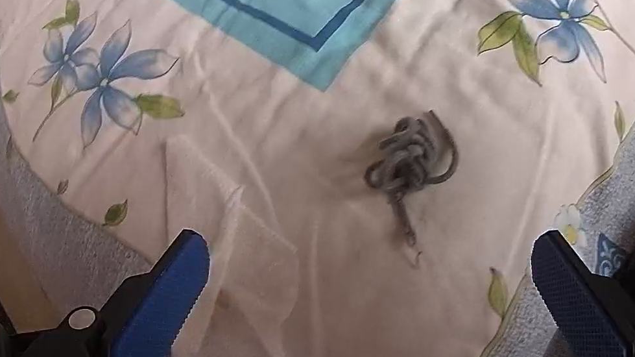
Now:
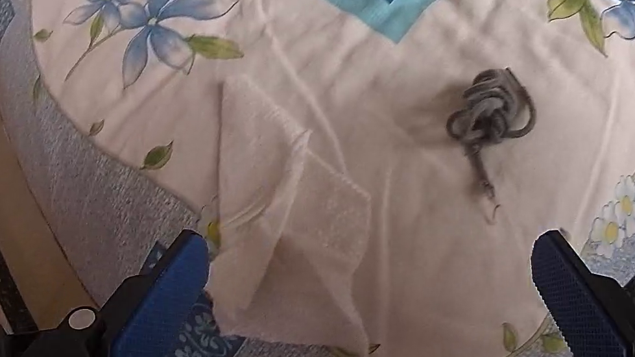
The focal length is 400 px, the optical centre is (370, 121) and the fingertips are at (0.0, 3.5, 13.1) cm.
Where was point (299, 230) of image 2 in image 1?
[236, 282]
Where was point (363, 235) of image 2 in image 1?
[293, 285]
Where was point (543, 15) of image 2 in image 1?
[473, 47]
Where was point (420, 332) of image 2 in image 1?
out of view
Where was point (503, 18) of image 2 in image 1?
[430, 56]
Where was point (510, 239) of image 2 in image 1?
[436, 282]
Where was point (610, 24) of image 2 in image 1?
[545, 49]
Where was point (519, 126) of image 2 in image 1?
[440, 172]
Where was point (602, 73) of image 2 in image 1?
[536, 102]
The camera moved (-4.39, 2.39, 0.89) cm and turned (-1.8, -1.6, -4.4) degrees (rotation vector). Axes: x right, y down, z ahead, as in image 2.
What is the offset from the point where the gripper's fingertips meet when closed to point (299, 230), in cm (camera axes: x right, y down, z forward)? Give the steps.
Match in image 1: (236, 282)
Lens distortion: too large to triangulate
Depth ≈ 22.5 cm
Right of the camera ≈ -4.2 cm
Down from the camera ≈ 6.3 cm
From the fingertips = (right, down, depth) − fingertips = (-4.2, 6.3, 22.5) − (0.0, 3.5, 13.1) = (-4.2, 2.8, 9.4) cm
If I closed now, would that point be between the fingertips? no
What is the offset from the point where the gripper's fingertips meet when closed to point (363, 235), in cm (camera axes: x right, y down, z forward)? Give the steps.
Match in image 1: (293, 285)
Lens distortion: too large to triangulate
Depth ≈ 22.2 cm
Right of the camera ≈ -0.4 cm
Down from the camera ≈ 6.5 cm
From the fingertips = (right, down, depth) − fingertips = (-0.4, 6.5, 22.2) − (0.0, 3.5, 13.1) = (-0.4, 3.0, 9.1) cm
If I closed now, would that point be between the fingertips? no
